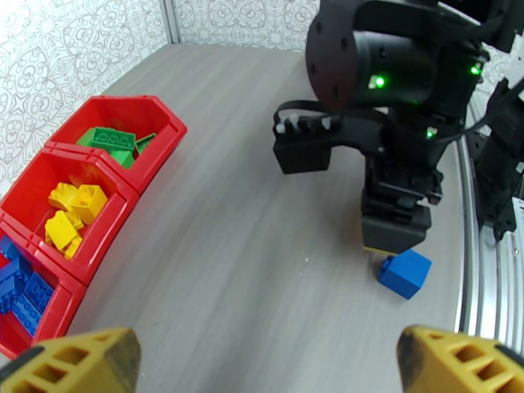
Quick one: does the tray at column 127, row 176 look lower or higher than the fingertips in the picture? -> The tray at column 127, row 176 is higher in the picture.
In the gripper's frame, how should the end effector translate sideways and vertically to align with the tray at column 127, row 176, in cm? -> It's 15.3 centimetres to the left and 2.7 centimetres down.
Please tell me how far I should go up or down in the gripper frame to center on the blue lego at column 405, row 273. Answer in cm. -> The gripper should go 8.0 centimetres down.
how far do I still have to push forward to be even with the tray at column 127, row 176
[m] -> About 0.233 metres along the axis.
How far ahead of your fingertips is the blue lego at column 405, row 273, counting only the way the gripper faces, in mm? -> 128 millimetres forward.
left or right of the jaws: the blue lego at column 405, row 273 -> The blue lego at column 405, row 273? right.
